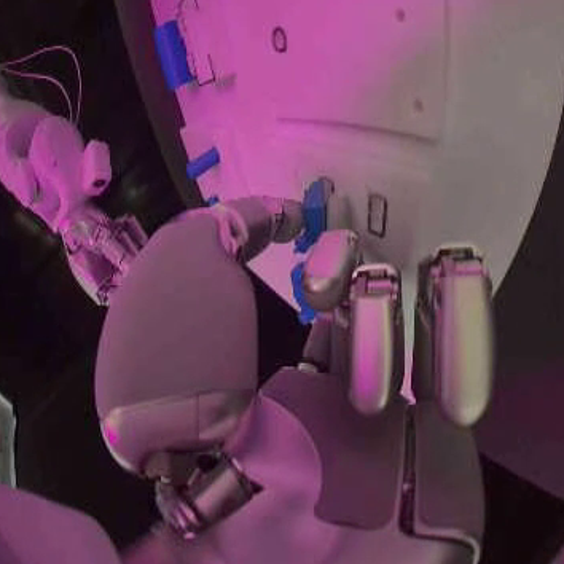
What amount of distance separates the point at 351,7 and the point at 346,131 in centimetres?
5.3

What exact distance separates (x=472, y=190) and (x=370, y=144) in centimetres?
5.4

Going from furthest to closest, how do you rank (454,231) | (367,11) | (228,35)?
(228,35)
(454,231)
(367,11)

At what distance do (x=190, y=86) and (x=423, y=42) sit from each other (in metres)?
0.25

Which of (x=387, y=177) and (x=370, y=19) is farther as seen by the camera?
(x=387, y=177)

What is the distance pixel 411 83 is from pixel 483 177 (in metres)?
0.04

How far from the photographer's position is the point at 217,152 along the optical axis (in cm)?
20.7

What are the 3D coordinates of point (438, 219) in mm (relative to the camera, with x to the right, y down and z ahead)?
(79, -23, 89)

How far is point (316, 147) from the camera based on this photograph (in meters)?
0.12

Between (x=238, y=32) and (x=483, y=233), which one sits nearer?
(x=483, y=233)

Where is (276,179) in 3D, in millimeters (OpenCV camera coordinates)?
(-5, -68, 172)

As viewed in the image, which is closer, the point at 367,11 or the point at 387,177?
the point at 367,11

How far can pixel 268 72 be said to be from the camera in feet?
0.37

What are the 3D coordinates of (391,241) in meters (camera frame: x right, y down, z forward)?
(0.065, -0.018, 0.117)

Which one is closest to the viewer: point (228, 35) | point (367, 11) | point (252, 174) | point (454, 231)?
point (367, 11)

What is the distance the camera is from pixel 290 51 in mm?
92

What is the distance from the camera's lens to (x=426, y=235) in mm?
99

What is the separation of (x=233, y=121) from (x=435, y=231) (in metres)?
0.18

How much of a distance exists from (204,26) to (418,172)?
0.556 ft

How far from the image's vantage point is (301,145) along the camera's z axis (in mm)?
131

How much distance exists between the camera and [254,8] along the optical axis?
0.288 ft

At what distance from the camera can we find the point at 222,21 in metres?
0.11

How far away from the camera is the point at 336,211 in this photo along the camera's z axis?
13.7cm
